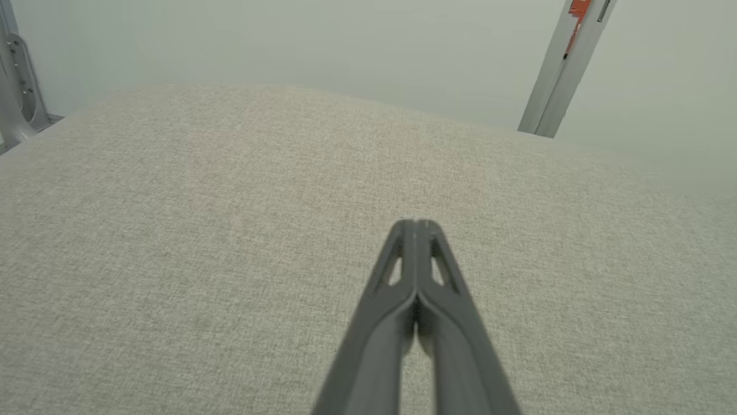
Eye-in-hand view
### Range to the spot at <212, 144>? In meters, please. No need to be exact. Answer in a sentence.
The z-distance from the camera to the spot at <212, 144> is 0.33 meters.

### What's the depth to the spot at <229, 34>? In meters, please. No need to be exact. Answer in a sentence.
The camera sees the spot at <229, 34> at a depth of 0.75 meters.

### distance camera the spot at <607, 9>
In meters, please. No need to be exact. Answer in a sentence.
Looking through the camera, the spot at <607, 9> is about 0.63 meters away.

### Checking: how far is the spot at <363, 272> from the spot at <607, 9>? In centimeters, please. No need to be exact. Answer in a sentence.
Taking depth into account, the spot at <363, 272> and the spot at <607, 9> are 66 centimeters apart.

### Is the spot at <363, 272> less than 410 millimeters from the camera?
Yes.

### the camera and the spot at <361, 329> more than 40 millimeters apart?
Yes.

